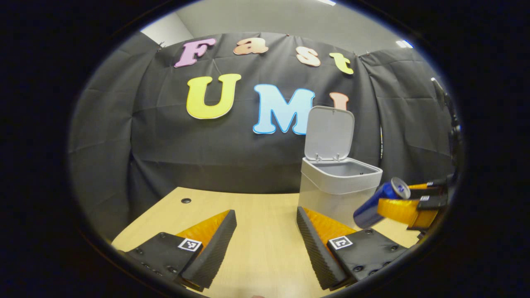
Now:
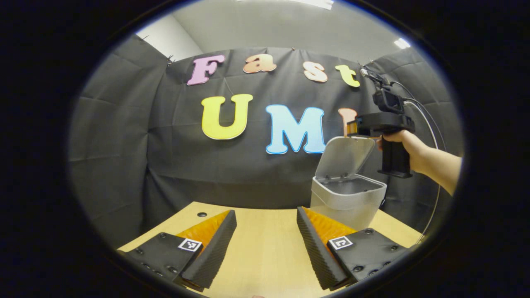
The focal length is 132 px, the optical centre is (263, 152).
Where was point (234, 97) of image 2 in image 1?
[222, 77]
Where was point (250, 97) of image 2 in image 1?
[238, 76]
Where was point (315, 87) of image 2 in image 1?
[307, 70]
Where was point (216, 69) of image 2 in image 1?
[205, 51]
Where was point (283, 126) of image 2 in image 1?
[271, 106]
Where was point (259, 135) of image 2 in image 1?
[246, 114]
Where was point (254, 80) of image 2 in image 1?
[244, 61]
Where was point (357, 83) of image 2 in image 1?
[351, 71]
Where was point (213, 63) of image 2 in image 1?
[203, 45]
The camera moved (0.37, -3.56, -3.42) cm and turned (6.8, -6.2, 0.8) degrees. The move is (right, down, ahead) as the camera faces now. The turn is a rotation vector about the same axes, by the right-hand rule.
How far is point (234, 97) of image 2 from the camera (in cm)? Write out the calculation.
Match in image 1: (222, 77)
Lens distortion: too large to triangulate
Estimated depth ≈ 76.6 cm
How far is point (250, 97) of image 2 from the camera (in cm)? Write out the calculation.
Match in image 1: (238, 76)
Lens distortion: too large to triangulate
Estimated depth ≈ 77.0 cm
